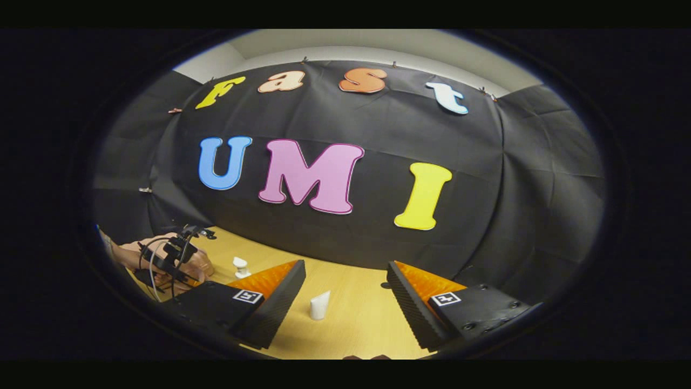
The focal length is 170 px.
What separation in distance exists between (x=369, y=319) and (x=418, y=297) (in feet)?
1.471

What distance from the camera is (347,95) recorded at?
52.0cm

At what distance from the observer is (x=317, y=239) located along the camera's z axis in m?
0.657

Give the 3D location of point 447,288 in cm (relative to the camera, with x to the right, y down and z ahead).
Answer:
(7.0, 6.3, 7.9)

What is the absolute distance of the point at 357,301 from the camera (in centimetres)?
47.2

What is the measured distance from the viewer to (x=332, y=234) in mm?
642

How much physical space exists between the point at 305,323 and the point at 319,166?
599 millimetres

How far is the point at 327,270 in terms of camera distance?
2.100 feet

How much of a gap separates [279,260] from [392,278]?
0.650 m

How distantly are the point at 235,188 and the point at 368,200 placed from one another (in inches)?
24.73

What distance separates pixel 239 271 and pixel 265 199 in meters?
0.406

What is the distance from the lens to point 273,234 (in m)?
0.682

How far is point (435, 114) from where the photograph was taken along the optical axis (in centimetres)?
48.9

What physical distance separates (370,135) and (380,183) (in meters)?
0.211

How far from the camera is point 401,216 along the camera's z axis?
23.24 inches

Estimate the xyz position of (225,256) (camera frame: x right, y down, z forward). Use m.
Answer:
(-0.551, 0.257, 0.551)

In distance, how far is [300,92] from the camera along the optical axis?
0.528 meters

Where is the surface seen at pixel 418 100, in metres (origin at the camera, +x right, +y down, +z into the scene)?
(0.311, -0.524, 0.485)
